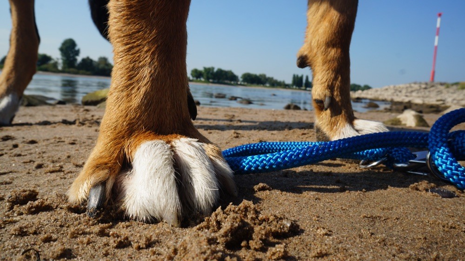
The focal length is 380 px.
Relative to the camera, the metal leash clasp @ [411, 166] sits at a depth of 42.4 cm.
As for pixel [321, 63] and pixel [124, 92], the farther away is pixel [321, 63].
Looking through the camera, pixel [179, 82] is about 37.0 cm away.
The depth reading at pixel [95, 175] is 32.2 cm.
